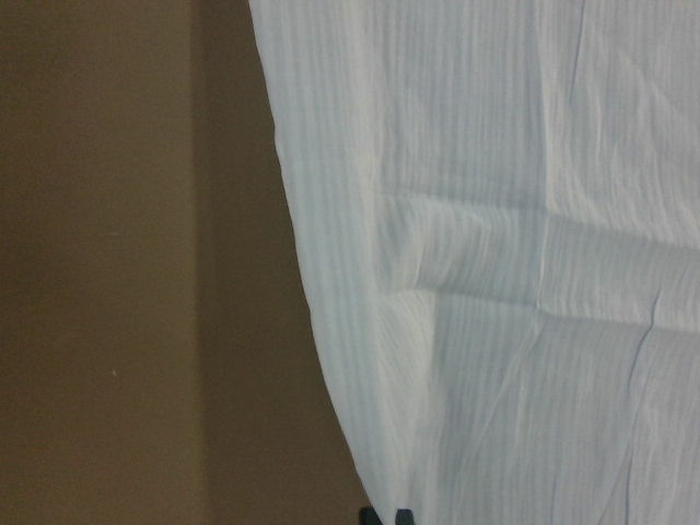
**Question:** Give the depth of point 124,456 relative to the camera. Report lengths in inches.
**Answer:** Point 124,456 sits about 7.4 in away.

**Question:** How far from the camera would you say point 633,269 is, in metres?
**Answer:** The camera is 0.234 m from point 633,269.

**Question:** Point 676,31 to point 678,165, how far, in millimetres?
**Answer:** It's about 66 mm.

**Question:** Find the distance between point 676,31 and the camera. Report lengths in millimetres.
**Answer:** It's roughly 245 mm from the lens.

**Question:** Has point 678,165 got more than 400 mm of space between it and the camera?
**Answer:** no

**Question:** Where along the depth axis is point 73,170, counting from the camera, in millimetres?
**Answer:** Estimated at 190 mm.

